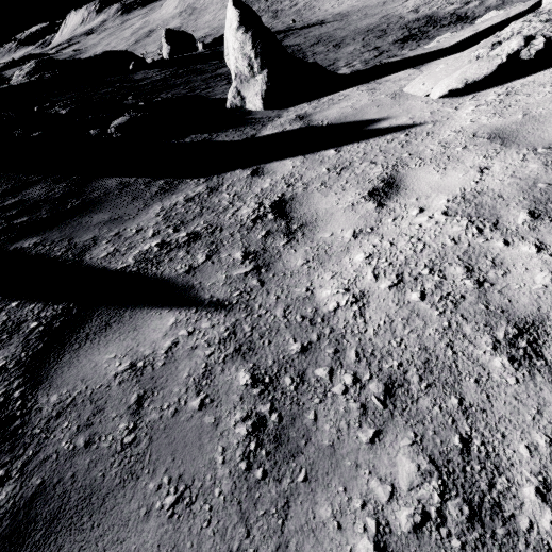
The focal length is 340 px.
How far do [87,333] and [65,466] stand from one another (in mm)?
981

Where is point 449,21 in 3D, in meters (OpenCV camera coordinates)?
(8.86, -13.12, 17.49)

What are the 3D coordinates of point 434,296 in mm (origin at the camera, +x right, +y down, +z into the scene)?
(925, 112, 2098)

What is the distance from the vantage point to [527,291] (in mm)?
1936

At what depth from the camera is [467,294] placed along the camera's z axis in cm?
204

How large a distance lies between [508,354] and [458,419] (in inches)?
16.5

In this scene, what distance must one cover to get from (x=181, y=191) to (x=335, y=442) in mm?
4039

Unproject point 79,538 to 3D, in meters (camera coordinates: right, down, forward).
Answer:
(-0.80, 1.06, 1.39)

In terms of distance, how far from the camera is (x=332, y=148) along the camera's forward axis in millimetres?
4608

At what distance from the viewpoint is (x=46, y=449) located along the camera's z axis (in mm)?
1699

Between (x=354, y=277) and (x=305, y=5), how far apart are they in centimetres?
7097

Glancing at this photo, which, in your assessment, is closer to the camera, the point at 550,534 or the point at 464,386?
the point at 550,534

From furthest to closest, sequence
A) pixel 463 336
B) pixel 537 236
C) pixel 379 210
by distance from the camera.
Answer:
pixel 379 210, pixel 537 236, pixel 463 336

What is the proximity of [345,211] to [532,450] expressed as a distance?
7.24 feet

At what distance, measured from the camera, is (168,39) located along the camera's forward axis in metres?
31.7

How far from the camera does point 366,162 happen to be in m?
3.94

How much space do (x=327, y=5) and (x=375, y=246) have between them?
62319 mm

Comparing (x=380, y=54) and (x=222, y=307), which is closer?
(x=222, y=307)

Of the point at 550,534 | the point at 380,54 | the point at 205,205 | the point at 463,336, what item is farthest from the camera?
the point at 380,54

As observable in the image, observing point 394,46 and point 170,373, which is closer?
point 170,373

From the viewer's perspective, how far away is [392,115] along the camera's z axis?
4993mm

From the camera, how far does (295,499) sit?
4.73 feet

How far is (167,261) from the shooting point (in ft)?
10.2
